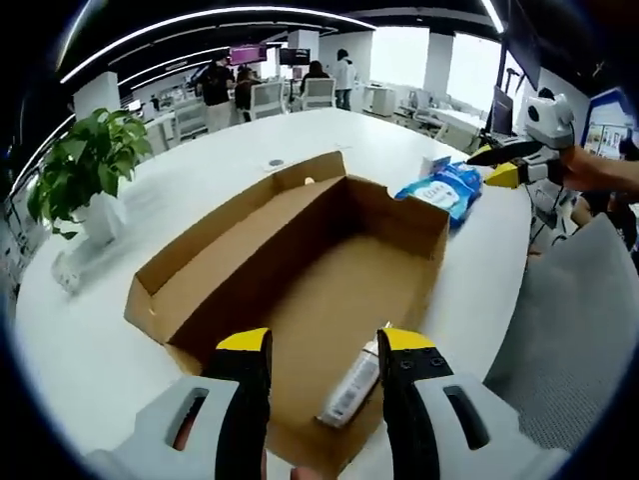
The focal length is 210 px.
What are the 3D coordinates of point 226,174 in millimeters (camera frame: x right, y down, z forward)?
(-256, -161, 474)

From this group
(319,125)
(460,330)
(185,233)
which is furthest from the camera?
(319,125)

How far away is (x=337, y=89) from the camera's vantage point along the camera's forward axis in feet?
9.766

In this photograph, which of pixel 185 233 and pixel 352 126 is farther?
pixel 352 126

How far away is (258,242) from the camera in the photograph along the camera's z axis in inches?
7.68

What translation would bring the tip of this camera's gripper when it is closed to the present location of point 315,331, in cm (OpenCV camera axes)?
(-1.1, 5.1, 8.9)

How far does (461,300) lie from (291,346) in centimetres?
22.9

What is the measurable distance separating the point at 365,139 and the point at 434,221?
0.528m

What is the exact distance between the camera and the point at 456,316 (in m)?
0.222

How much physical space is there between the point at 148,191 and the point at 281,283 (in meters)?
0.550

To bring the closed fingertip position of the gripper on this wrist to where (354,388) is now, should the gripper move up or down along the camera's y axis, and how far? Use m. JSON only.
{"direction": "down", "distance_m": 0.080}

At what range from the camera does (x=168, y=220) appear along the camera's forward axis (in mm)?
347

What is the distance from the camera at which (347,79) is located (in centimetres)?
281.1

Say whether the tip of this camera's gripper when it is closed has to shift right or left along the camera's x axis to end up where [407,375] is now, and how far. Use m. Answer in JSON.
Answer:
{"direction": "right", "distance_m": 0.033}

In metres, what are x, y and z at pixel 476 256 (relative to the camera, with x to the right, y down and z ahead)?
(0.256, 0.031, 0.294)

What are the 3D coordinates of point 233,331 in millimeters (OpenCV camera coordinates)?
(-97, 96, 186)

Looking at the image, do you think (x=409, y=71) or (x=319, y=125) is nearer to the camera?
(x=319, y=125)

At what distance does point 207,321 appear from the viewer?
0.149 m

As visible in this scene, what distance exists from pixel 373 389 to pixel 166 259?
0.300 meters

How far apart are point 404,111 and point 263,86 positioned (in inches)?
118.90

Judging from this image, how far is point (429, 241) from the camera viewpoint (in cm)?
26.9

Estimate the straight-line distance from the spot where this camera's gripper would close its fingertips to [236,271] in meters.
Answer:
0.090

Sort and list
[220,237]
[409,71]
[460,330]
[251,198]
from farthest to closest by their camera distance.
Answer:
[409,71], [251,198], [220,237], [460,330]

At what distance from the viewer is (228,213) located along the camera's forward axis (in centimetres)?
30.6

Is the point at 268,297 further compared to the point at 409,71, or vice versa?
the point at 409,71

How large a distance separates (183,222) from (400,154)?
0.606 metres

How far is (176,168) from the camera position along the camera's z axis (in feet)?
1.761
